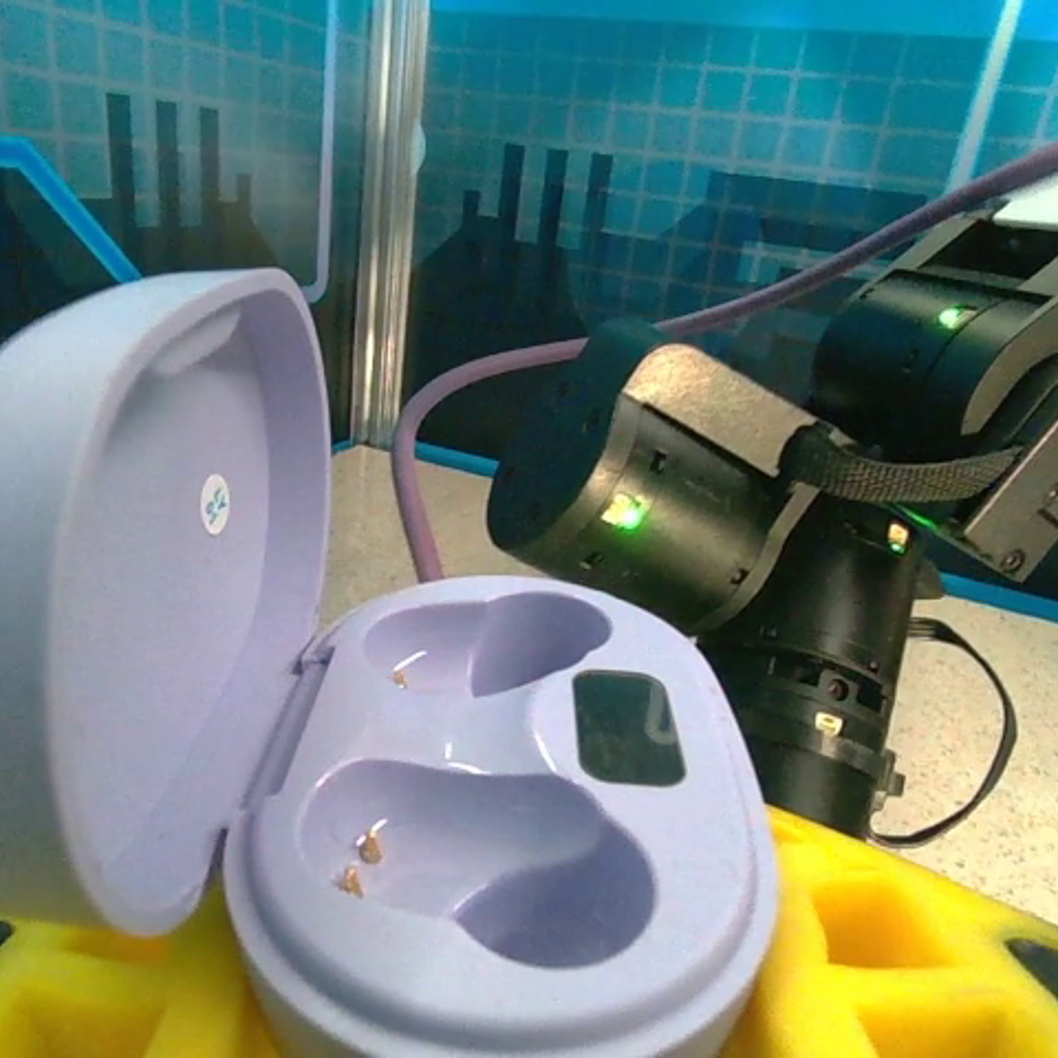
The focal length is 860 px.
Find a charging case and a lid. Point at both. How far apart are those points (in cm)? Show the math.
Charging case: at (135, 728), depth ≈ 6.7 cm
Lid: at (111, 574), depth ≈ 6.5 cm
Gap across the image ≈ 1.2 cm
Depth gap = 6.7 - 6.5 = 0.2 cm
Distance = √(gap across the image² + depth gap²) = √(1.2² + 0.2²) = 1.2 cm
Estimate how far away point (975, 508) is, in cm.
20.5
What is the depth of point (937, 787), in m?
0.45
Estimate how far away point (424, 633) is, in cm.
9.0
